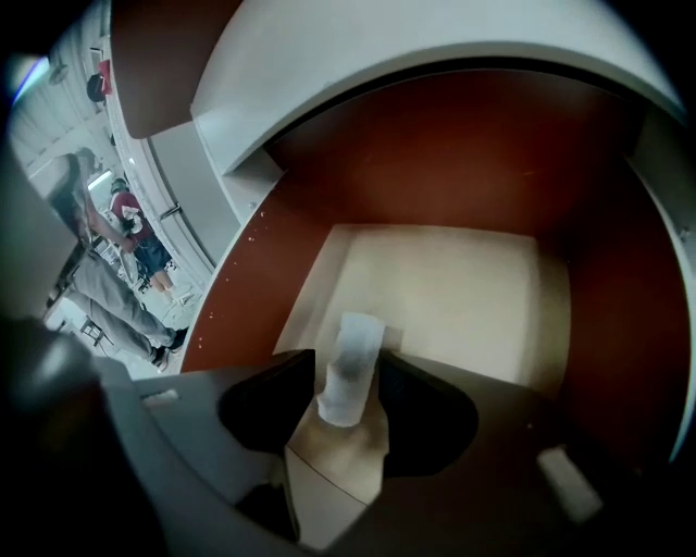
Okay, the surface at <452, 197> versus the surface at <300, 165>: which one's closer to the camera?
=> the surface at <452, 197>
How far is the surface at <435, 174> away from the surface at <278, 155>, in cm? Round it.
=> around 16 centimetres
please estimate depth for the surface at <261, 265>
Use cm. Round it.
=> around 15 centimetres
